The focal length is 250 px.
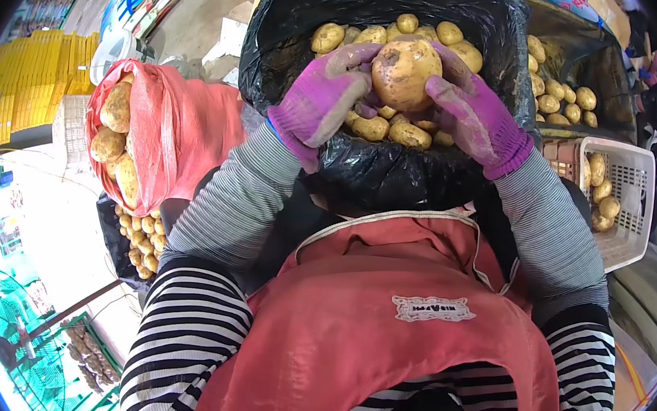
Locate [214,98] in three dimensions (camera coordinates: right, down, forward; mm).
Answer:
(-279, -264, 515)

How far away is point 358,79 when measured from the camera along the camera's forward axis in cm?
19.4

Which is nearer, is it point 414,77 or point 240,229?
point 414,77

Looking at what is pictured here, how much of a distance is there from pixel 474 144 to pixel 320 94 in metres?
0.15

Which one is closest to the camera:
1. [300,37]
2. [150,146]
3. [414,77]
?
[414,77]

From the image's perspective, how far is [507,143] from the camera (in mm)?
183

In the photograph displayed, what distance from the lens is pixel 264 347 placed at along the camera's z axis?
0.467 ft

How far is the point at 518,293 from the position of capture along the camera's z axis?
25.0cm

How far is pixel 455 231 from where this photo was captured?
0.31m

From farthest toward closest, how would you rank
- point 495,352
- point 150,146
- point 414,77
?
point 150,146 > point 414,77 > point 495,352

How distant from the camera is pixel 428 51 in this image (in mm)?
170

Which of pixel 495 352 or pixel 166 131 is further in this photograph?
pixel 166 131

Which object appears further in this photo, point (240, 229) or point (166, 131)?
point (166, 131)

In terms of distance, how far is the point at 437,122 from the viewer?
258mm

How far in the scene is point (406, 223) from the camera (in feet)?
1.17

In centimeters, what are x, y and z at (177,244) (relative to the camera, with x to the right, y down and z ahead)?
(-17.0, 4.2, 23.5)

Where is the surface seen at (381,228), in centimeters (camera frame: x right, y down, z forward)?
(7.9, 3.3, 35.6)

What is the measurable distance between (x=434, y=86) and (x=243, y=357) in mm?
259

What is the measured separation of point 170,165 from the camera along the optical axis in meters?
0.35

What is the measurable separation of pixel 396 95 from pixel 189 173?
1.351ft

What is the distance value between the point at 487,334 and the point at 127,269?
138.1 centimetres

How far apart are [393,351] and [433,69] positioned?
224mm

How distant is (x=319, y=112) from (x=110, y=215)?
121.2cm
